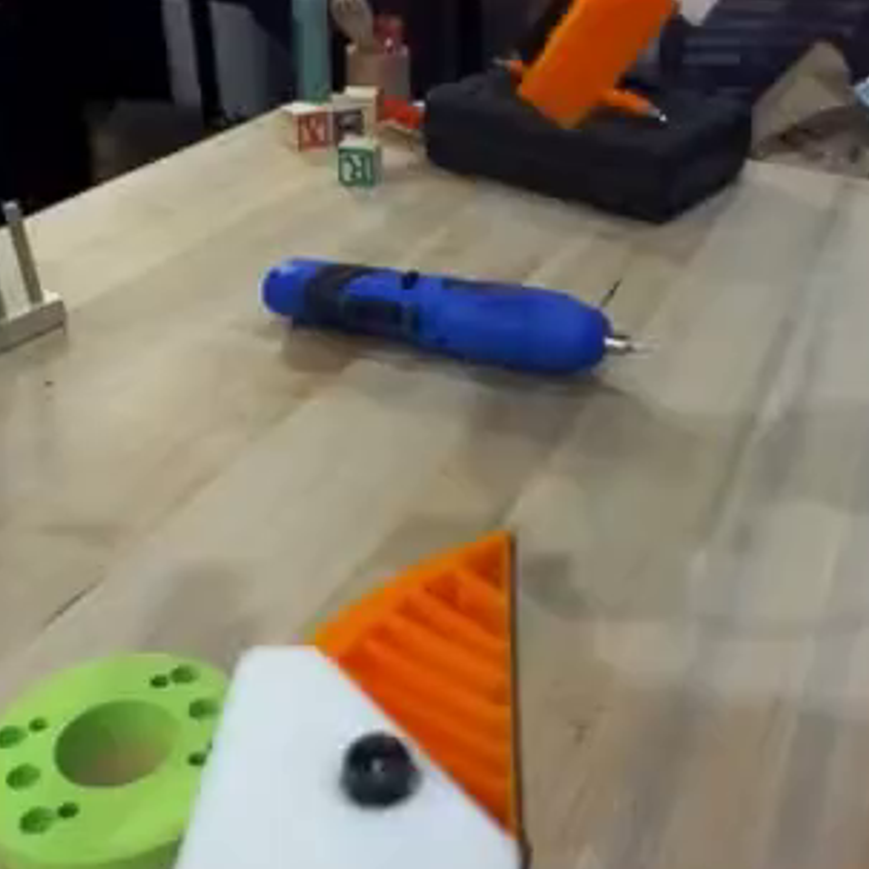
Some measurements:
the black case at <626, 164> vs the lime-green disc at <93, 752> farther: black case
the blue screwdriver at <486, 322> depth value (centimeters): 57
straight-line distance the black case at <626, 164> to the lime-green disc at <93, 752> (centimeters): 60
true width of the blue screwdriver at <486, 322> (centimeters): 4
